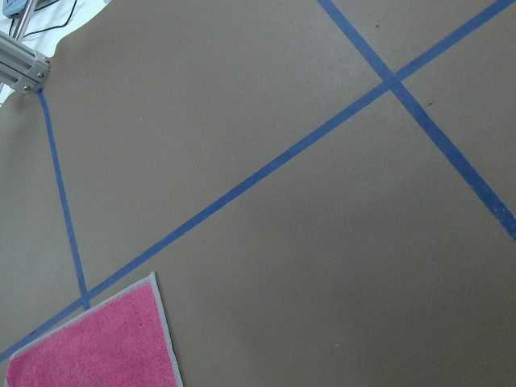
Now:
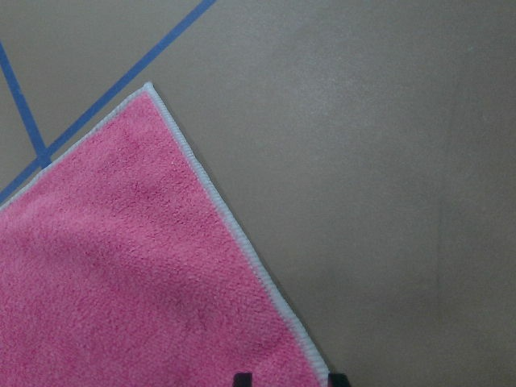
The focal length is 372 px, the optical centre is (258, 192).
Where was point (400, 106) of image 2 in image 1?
[290, 367]
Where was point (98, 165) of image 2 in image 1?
[117, 326]
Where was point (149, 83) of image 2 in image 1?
[153, 274]
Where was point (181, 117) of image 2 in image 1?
[169, 310]
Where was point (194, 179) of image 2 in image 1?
[170, 365]
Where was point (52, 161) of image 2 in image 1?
[90, 307]
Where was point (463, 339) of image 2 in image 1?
out of view
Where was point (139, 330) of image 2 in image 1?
out of view
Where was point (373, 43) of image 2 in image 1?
[286, 311]
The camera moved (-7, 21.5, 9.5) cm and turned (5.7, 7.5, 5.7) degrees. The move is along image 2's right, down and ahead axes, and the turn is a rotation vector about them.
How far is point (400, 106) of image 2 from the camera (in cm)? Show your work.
Same point in image 1: (290, 367)
Lens distortion: small
With the camera's turn undone = (290, 367) rotated by (-5.7, -7.5, -5.7) degrees = (262, 411)
Shift in y = 411 - 106 = 305 px
Pixels from centre = 411 - 192 = 219 px
Depth = (focal length * move down - pixels from centre * move ahead) / shift = (372 * 21.5 - 219 * 9.5) / 305 = (7998 - 2080.5) / 305 = 5917.5 / 305 = 19.4 cm
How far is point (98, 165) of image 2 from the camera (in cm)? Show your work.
Same point in image 1: (117, 326)
Lens distortion: small
With the camera's turn undone = (117, 326) rotated by (-5.7, -7.5, -5.7) degrees = (68, 397)
Shift in y = 397 - 165 = 232 px
Pixels from centre = 397 - 192 = 205 px
Depth = (focal length * move down - pixels from centre * move ahead) / shift = (372 * 21.5 - 205 * 9.5) / 232 = (7998 - 1947.5) / 232 = 6050.5 / 232 = 26.1 cm
